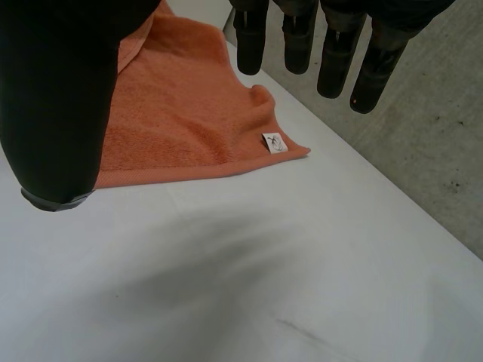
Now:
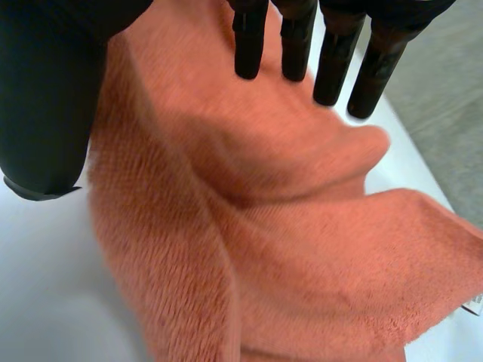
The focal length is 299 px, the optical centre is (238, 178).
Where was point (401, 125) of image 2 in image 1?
[343, 141]
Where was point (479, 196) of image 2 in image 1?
[425, 180]
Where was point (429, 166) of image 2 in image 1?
[377, 167]
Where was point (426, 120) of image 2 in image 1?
[361, 130]
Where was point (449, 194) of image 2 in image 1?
[402, 185]
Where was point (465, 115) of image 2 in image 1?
[388, 118]
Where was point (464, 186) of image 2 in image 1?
[410, 175]
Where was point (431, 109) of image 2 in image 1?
[361, 121]
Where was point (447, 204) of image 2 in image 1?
[403, 194]
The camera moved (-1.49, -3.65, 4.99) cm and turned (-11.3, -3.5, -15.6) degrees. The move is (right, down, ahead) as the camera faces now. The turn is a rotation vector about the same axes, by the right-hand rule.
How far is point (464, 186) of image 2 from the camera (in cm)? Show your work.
Same point in image 1: (410, 175)
Lens distortion: small
With the camera's turn undone = (410, 175) rotated by (11.3, 3.5, 15.6) degrees = (438, 166)
Parallax in x = 438 - 464 = -26 px
Pixels from centre = 438 - 238 = 200 px
Depth = (focal length × move right - pixels from centre × move ahead) / parallax = (299 × (-1.49) - 200 × 4.99) / (-26) = (-445.51 - 998) / (-26) = -1443.51 / (-26) = 55.5 cm
